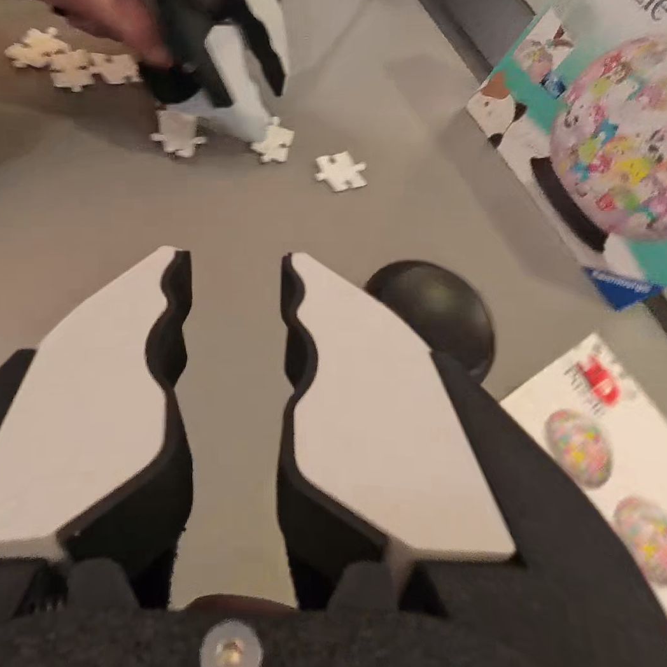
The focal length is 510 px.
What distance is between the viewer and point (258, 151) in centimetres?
33.9

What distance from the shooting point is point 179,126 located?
32.2cm

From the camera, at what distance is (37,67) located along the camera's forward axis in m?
0.299

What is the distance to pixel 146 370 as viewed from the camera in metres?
0.083

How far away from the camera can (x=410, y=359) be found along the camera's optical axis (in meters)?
0.096

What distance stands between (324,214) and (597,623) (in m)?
0.302

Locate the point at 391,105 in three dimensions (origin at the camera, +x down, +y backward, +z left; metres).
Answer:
(-0.179, -0.402, -0.039)

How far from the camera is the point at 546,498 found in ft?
0.252

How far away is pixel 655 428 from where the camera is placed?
1.227 ft

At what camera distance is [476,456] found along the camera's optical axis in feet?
0.265

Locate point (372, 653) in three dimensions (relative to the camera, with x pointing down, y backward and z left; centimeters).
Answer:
(3.0, -5.3, -0.3)

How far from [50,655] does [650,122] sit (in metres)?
0.387

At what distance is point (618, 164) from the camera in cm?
35.9

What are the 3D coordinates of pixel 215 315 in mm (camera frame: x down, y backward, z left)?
(-11, -288, 71)
